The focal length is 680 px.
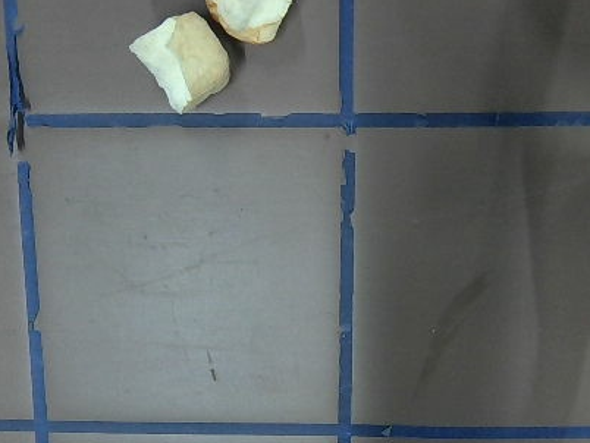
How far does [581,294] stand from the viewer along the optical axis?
19.74 inches

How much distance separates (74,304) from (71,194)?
0.278 ft

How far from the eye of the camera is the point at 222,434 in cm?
53.1

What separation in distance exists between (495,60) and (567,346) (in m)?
0.22

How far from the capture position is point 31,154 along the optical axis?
1.670ft

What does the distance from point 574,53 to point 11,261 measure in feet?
1.44

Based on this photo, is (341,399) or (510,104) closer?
(510,104)

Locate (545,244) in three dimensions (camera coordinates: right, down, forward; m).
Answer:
(0.184, 0.017, 0.498)

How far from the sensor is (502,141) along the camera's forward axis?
0.49 metres

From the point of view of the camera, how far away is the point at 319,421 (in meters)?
0.53

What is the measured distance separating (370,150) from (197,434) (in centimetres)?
26.0

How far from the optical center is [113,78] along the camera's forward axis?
1.635 ft

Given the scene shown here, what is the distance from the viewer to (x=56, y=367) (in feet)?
1.74

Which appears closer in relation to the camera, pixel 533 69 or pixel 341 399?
pixel 533 69

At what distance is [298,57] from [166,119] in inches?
4.14

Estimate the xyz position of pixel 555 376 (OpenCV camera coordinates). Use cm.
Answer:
(19.8, 11.8, 51.0)

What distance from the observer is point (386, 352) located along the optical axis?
0.52 m

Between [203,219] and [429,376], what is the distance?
0.687 feet

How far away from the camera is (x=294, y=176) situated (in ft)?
1.64

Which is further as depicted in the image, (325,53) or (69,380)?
(69,380)

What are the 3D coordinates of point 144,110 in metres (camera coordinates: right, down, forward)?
(-0.109, -0.080, 0.501)
